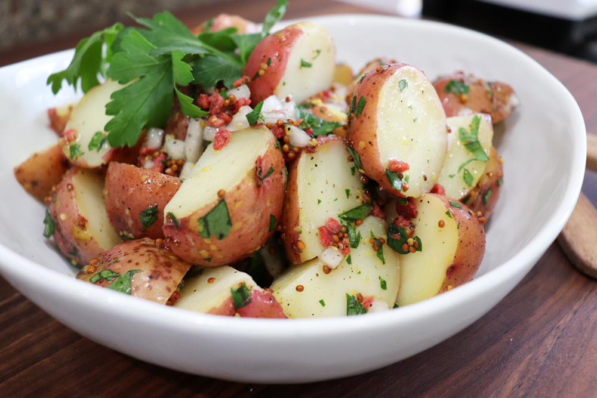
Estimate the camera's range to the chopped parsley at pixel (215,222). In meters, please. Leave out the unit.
0.184
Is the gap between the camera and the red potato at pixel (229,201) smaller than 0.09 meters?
Nope.
